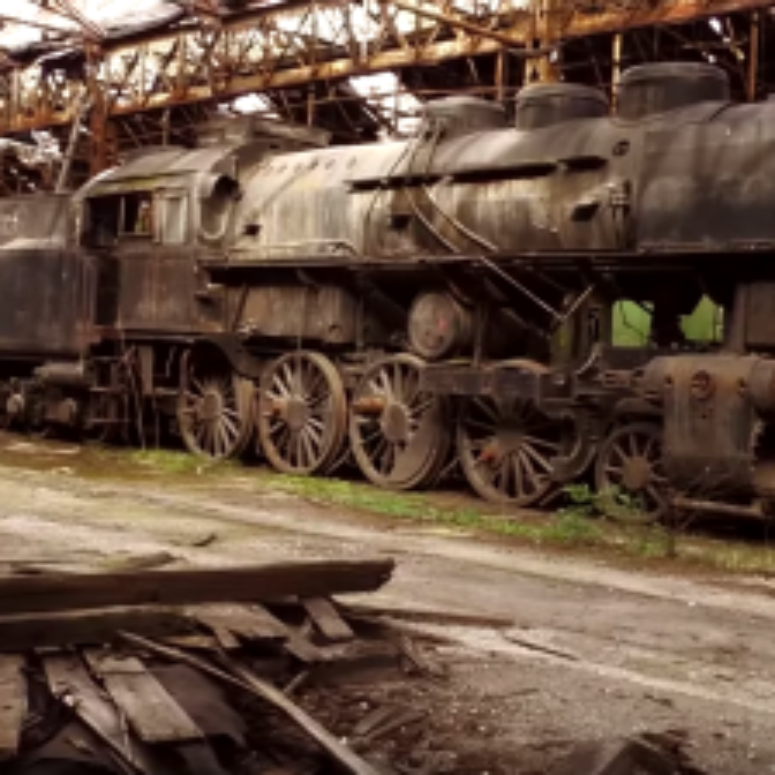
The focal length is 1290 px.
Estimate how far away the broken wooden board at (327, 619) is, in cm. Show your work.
Opposite edges: (310, 597), (342, 641)
True size ≈ 23.7 cm
Size in the image = √((342 − 310)² + (641 − 597)²) = 54 px
Depth = focal length × true size / size in the image = 1290 × 23.7 / 54 = 566.2 cm
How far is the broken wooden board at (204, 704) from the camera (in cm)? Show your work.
Opposite edges: (173, 664), (242, 745)
True size ≈ 37.1 cm
Size in the image = √((242 − 173)² + (745 − 664)²) = 106 px
Depth = focal length × true size / size in the image = 1290 × 37.1 / 106 = 451.5 cm
